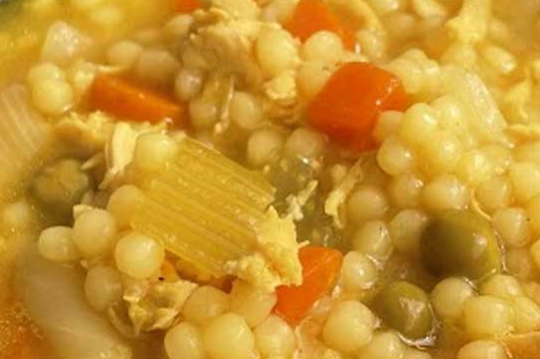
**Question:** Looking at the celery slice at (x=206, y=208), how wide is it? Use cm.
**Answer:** 1.3

